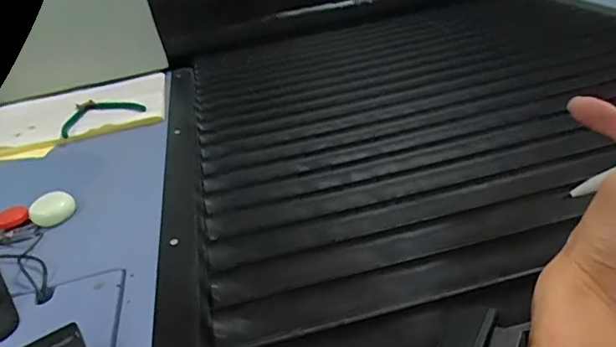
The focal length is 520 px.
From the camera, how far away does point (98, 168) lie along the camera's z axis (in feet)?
2.267

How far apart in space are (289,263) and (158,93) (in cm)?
50.1

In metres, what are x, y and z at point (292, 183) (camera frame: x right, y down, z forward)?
(-0.017, 0.011, 0.571)

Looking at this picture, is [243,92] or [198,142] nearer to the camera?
[198,142]

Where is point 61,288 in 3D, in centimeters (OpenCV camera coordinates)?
(-21.9, 10.2, 46.5)

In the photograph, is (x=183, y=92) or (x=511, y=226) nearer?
(x=511, y=226)

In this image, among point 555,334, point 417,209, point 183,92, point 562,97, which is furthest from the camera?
point 183,92

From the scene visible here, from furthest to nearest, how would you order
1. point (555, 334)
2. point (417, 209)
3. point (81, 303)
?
1. point (417, 209)
2. point (81, 303)
3. point (555, 334)

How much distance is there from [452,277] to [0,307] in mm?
380

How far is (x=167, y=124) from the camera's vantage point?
749mm

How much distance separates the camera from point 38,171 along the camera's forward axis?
2.389ft

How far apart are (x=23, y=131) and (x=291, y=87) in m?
0.421

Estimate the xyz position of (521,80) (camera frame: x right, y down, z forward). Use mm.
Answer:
(299, -129, 730)

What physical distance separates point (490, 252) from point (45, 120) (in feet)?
2.319

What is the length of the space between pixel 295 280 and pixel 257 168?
187 millimetres

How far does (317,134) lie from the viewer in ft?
2.092

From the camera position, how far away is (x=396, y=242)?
17.72 inches

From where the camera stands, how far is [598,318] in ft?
0.902

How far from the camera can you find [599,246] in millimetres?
283

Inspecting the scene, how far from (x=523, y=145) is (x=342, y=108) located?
0.243 meters

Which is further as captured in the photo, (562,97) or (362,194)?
(562,97)

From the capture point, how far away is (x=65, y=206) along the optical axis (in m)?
0.621

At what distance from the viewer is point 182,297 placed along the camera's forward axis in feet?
1.413
